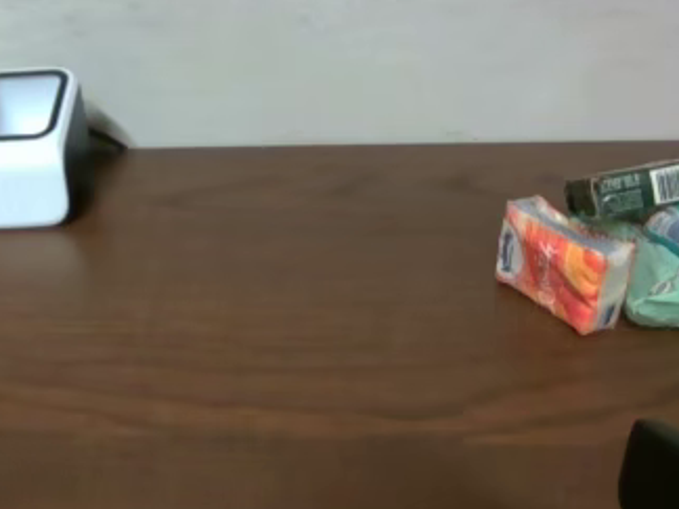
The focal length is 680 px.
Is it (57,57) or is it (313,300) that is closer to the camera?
(313,300)

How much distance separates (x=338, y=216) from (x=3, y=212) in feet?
0.812

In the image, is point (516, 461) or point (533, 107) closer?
point (516, 461)

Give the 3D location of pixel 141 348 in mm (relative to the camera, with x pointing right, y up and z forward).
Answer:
(-112, -53, 372)

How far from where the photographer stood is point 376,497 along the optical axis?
0.294m

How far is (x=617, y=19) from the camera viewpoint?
569 mm

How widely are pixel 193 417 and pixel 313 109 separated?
346mm

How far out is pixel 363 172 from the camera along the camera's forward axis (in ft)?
1.869

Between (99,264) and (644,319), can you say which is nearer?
(644,319)

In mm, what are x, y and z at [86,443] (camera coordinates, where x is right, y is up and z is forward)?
(-120, -90, 312)

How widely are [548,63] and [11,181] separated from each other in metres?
0.437

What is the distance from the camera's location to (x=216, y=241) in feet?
1.552

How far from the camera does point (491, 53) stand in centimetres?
57.9

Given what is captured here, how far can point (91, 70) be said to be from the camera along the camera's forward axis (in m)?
0.576

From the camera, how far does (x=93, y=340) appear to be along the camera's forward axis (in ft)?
1.234

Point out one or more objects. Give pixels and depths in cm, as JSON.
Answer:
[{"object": "barcode label", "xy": [677, 183], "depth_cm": 39.6}, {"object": "dark green pack", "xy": [621, 195], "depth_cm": 40.1}]

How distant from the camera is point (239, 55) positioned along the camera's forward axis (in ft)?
1.882

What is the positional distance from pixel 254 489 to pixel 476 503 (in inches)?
3.70
